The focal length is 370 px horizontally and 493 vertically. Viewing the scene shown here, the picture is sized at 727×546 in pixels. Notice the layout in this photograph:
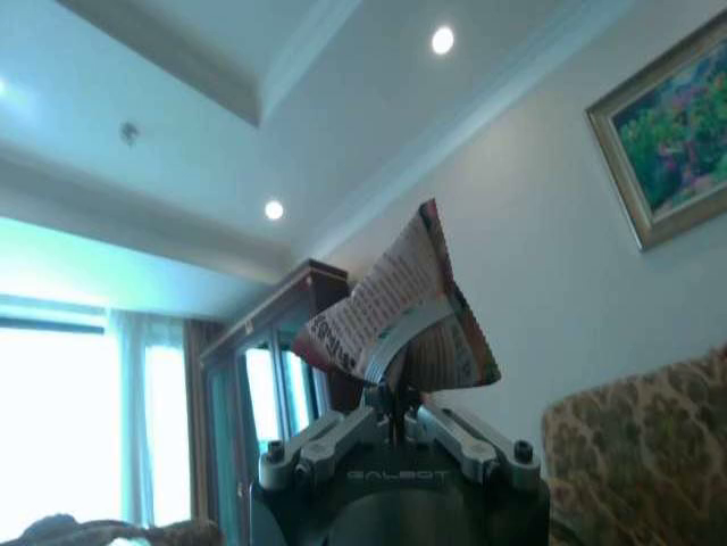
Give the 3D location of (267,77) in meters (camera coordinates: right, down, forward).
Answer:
(-0.591, -0.887, 2.180)

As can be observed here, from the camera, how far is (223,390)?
126.57 inches

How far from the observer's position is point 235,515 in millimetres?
2844

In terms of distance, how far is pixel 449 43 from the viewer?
6.902ft

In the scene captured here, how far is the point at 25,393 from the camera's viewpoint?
2.704m

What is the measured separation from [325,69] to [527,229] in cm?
135.4

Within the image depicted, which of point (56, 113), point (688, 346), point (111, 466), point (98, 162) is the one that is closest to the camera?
point (688, 346)

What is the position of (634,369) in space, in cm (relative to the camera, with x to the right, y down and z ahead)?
(128.3, 32.7, 176.4)

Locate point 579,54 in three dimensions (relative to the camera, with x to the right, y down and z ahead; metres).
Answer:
(1.211, -0.957, 2.096)

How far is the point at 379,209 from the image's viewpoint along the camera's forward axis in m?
2.887

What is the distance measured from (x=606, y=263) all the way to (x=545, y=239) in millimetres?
314

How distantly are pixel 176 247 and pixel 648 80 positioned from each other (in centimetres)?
303.9

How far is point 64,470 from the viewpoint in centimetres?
274.1

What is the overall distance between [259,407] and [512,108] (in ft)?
7.938

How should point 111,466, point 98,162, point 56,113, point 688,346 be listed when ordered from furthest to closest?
1. point 111,466
2. point 98,162
3. point 56,113
4. point 688,346

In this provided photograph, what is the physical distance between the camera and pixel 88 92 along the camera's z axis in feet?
6.146

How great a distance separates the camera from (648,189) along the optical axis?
6.004ft

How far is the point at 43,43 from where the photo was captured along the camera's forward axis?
1662mm

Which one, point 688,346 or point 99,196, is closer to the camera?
point 688,346

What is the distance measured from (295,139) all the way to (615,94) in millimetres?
1840

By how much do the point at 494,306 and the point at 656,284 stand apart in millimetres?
782

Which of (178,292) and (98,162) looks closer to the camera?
(98,162)

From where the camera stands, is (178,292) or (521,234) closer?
(521,234)
